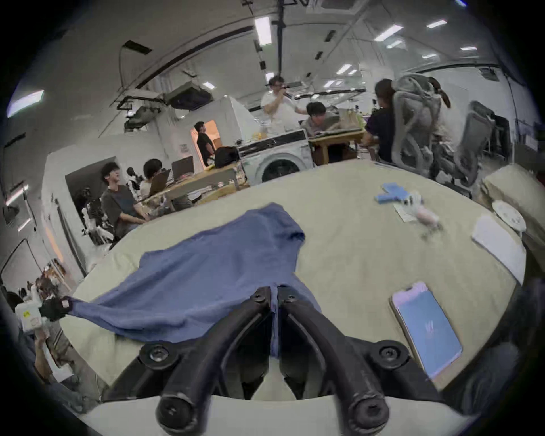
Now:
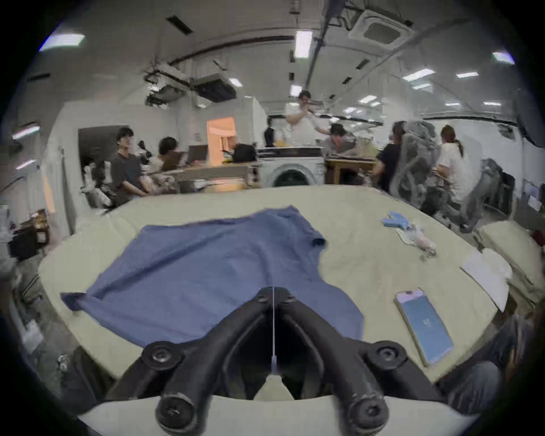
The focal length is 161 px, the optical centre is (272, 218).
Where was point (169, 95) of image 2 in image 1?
[146, 116]
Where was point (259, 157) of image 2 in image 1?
[241, 155]
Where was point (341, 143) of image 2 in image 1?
[321, 121]
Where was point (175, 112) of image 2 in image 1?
[157, 130]
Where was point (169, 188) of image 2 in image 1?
[164, 208]
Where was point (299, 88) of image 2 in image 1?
[272, 74]
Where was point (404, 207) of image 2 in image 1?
[401, 176]
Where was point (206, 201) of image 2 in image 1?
[195, 215]
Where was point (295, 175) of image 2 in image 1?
[284, 164]
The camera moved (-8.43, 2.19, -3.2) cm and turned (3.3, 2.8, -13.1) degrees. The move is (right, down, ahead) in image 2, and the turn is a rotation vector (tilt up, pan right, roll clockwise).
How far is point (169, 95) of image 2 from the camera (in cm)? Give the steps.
Match in image 1: (146, 116)
Lens distortion: too large to triangulate
Depth by eye ≈ 376.8 cm
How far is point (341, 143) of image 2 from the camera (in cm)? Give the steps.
Match in image 1: (321, 121)
Lens distortion: too large to triangulate
Depth by eye ≈ 155.1 cm
